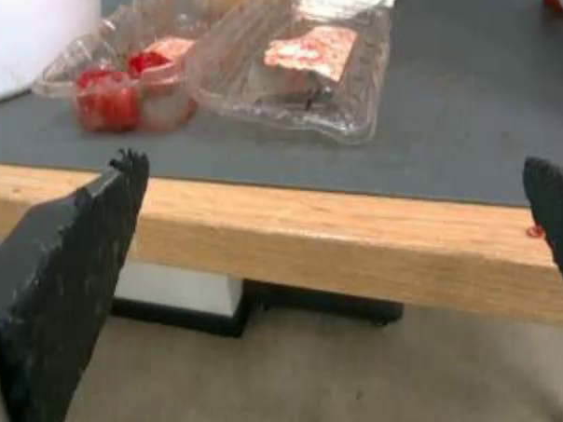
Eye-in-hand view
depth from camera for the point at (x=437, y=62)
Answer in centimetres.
32cm.

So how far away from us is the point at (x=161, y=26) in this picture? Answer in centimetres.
38cm.

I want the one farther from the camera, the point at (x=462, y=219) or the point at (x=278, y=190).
The point at (x=278, y=190).

